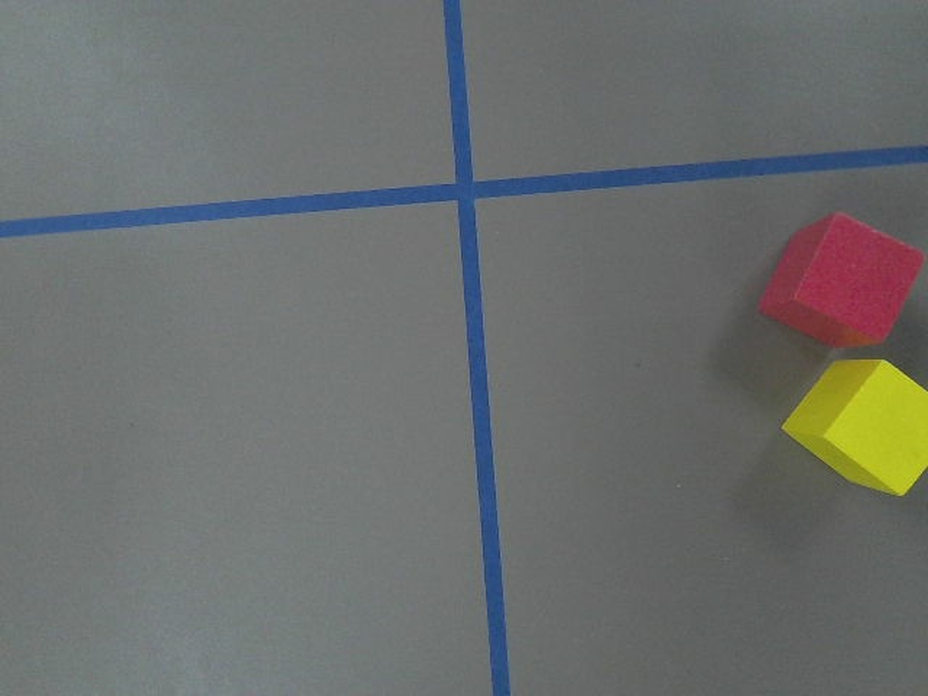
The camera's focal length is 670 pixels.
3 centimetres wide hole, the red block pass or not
no

